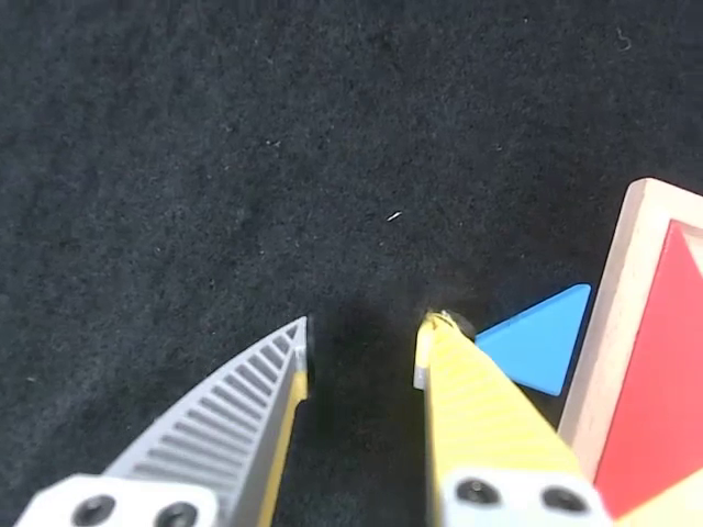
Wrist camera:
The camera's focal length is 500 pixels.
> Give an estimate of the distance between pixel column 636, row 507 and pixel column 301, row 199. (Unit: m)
approx 0.13 metres
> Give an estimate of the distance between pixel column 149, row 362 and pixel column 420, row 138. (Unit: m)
approx 0.10 metres
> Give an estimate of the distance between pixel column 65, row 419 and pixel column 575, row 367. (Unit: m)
approx 0.14 metres
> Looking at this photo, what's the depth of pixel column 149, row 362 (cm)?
Roughly 14 centimetres from the viewpoint.
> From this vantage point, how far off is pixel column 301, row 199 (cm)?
It's roughly 14 centimetres from the lens.
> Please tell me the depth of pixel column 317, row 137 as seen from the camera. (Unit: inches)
The depth is 6 inches.
